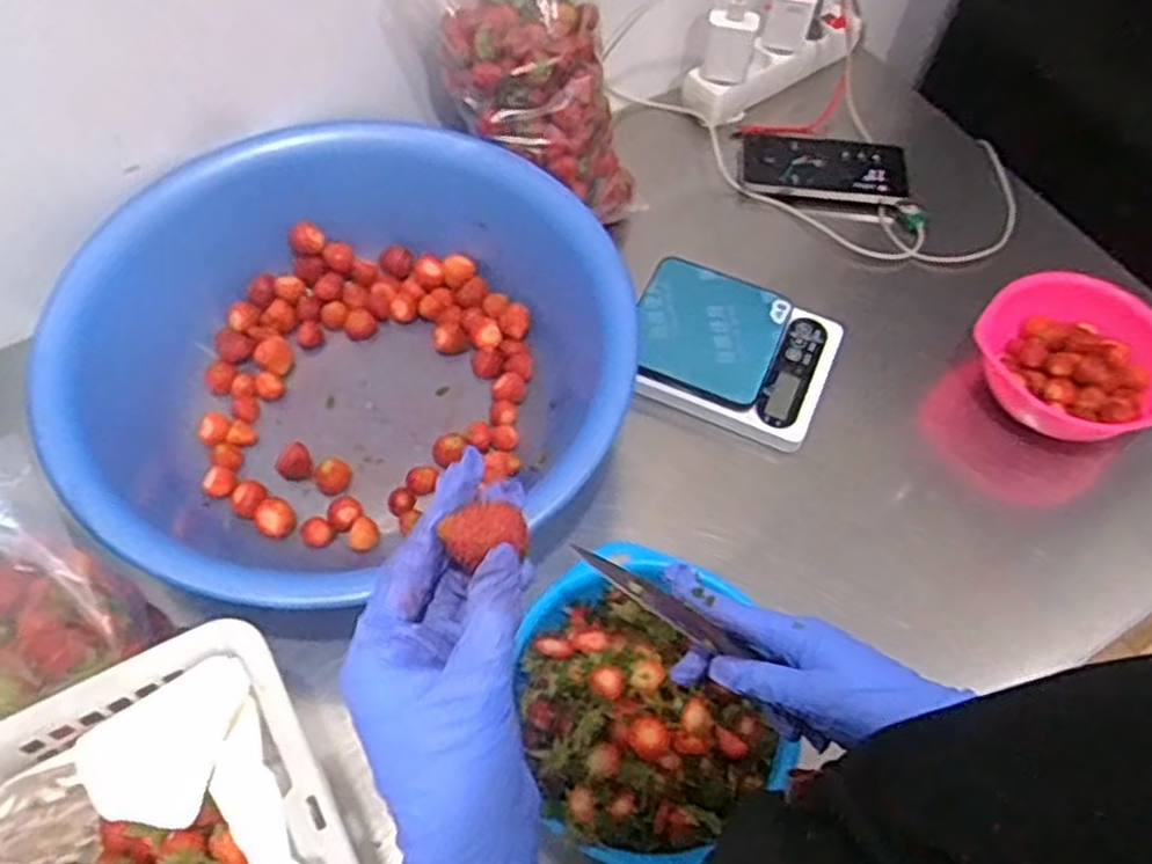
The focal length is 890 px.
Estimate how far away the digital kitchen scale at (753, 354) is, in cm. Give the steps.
Endpoints: (637, 306), (827, 382)
Real size ≈ 17.5 cm
Size in the image = √((827 − 637)² + (382 − 306)²) = 205 px
Distance from the camera = focal length × real size ÷ size in the image = 890 × 17.5 ÷ 205 = 76.0 cm
